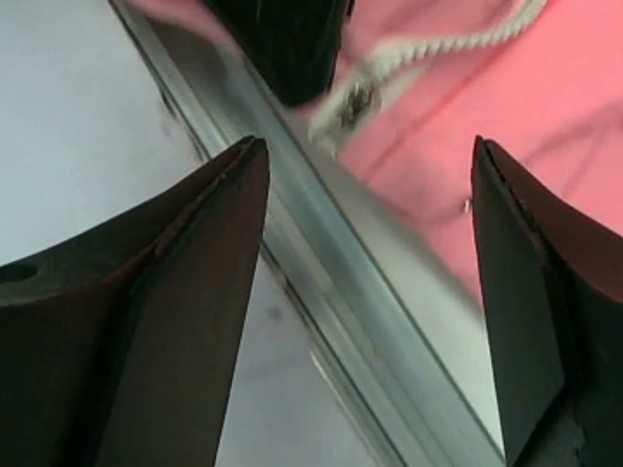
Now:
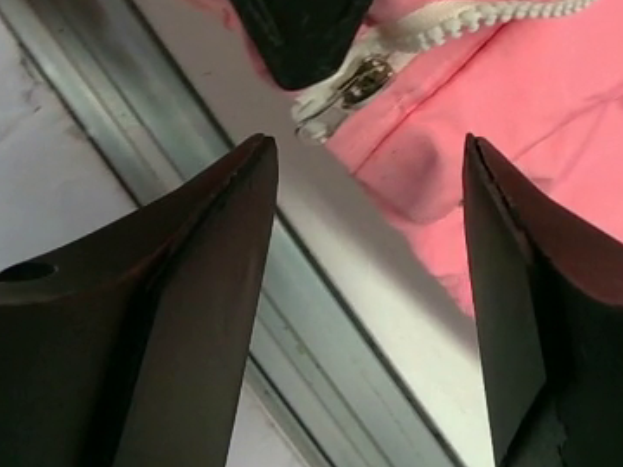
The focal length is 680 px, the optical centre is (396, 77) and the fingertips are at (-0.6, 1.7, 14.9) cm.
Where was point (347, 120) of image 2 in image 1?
[350, 137]
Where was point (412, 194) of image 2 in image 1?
[418, 201]
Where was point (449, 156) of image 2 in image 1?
[445, 169]
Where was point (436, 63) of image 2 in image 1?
[426, 93]
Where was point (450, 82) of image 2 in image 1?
[439, 109]
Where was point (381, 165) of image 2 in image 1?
[387, 176]
